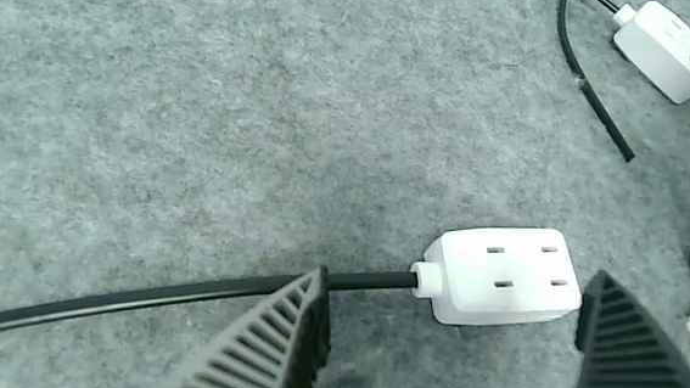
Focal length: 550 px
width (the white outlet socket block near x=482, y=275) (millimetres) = 31
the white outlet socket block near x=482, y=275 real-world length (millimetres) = 55
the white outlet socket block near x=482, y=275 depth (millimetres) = 177
